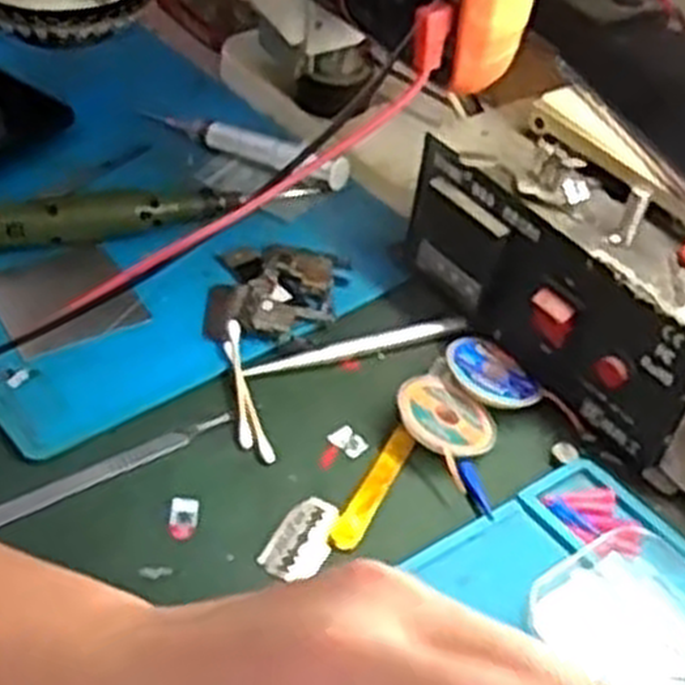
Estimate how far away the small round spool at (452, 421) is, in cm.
46.4
